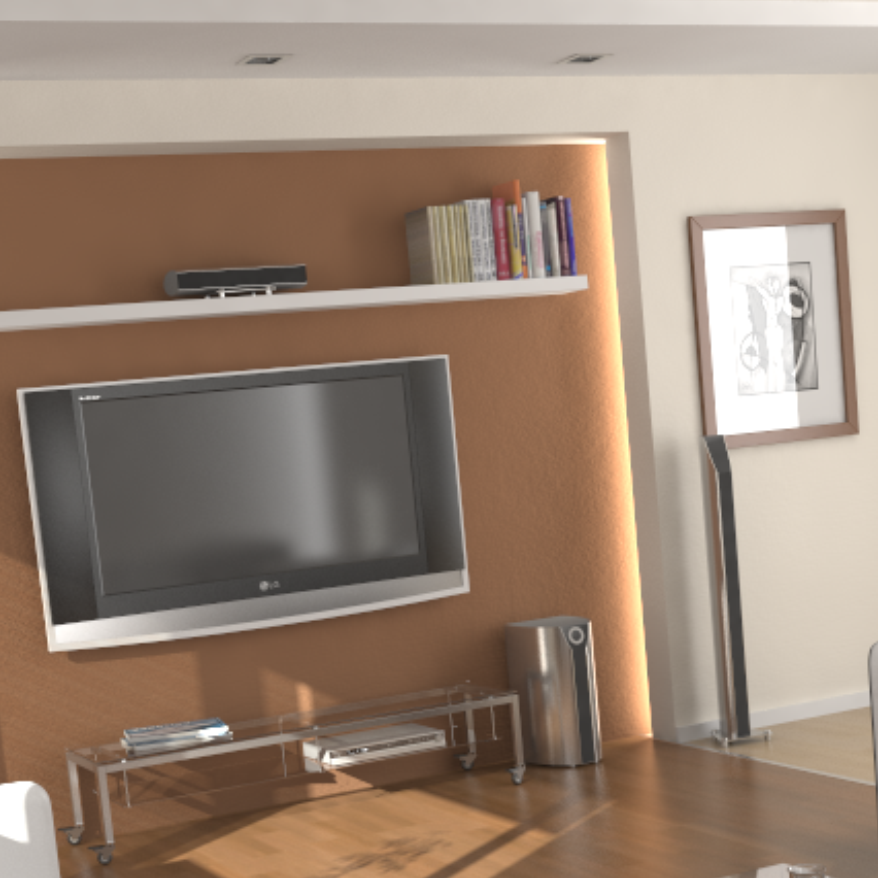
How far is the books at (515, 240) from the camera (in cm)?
675.3
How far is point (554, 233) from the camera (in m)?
6.829
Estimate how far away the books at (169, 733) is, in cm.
618.8
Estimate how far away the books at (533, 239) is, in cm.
679.4
